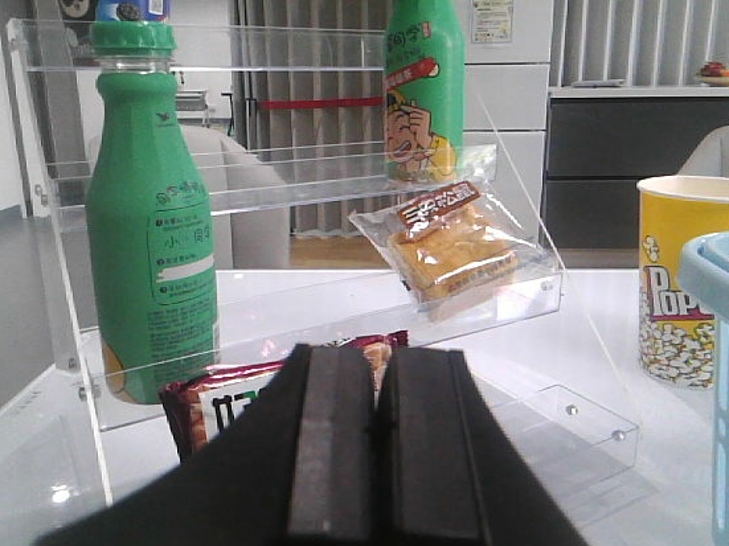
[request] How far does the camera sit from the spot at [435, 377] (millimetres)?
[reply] I'd say 106 millimetres.
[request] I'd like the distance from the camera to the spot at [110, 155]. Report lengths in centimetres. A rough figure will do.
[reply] About 34 centimetres.
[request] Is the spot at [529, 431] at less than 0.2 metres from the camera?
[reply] no
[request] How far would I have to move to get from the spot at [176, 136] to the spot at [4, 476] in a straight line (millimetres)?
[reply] About 301 millimetres, straight-line.
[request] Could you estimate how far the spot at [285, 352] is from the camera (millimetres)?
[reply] 383 millimetres.
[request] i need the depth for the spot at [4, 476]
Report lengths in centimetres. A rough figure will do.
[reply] Somewhere near 48 centimetres.
